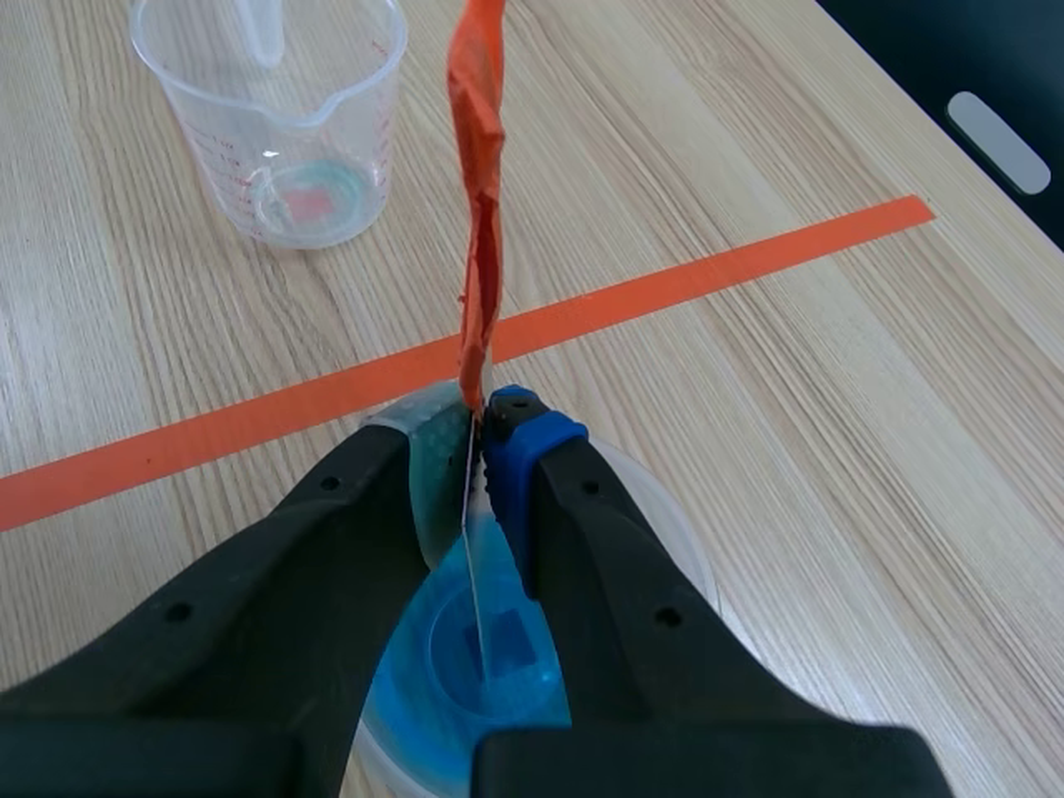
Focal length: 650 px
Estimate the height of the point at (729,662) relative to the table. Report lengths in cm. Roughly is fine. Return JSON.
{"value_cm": 18}

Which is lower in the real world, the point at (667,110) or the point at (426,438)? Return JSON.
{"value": "point at (667,110)"}

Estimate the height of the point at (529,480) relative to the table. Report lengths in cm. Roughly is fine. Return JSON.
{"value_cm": 15}

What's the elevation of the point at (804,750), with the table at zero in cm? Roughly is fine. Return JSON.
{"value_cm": 19}

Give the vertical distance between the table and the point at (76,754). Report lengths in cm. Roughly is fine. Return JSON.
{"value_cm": 19}

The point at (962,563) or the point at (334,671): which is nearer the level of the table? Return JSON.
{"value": "point at (962,563)"}

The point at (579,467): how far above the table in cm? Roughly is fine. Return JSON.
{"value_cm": 16}

